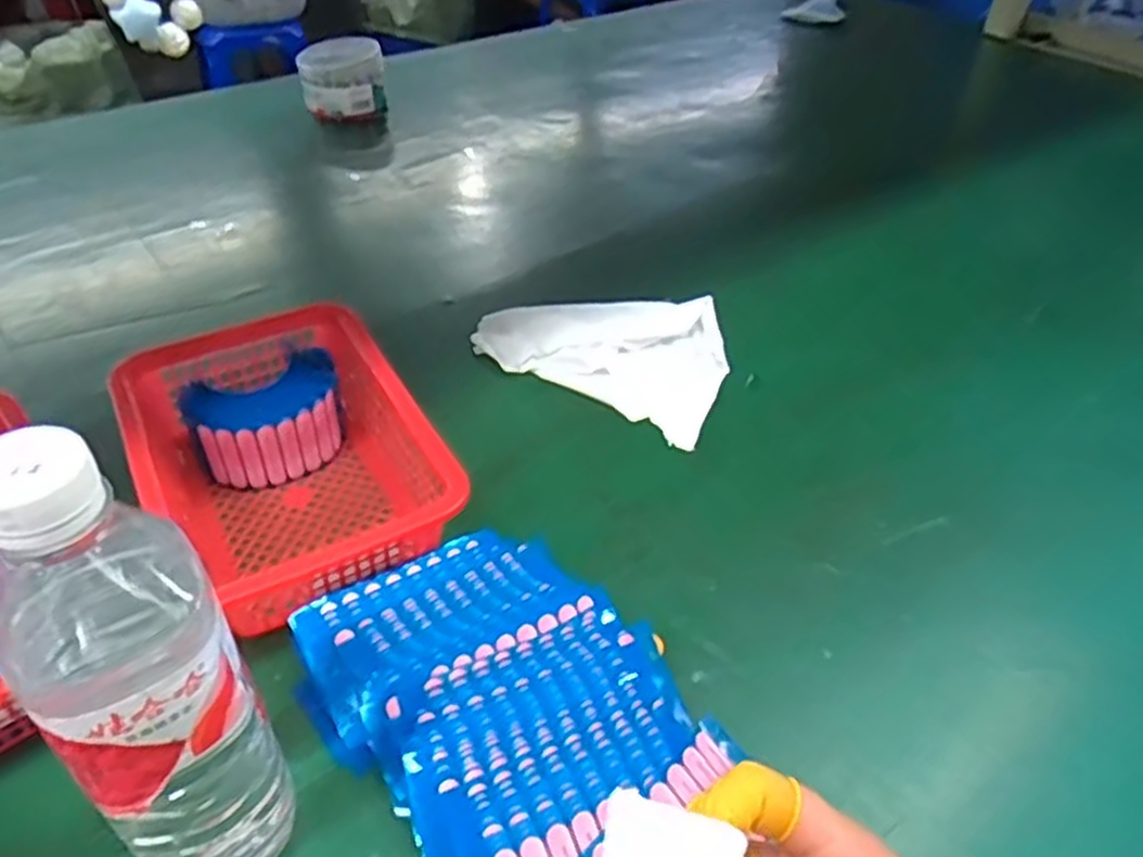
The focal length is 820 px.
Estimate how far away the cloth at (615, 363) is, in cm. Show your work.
Edges: (481, 319), (706, 421)
Physical size ≈ 19.1 cm
Size in the image = sqrt((706 - 481)^2 + (421 - 319)^2) = 247 px
Distance = focal length * physical size / size in the image = 820 * 19.1 / 247 = 63.4 cm
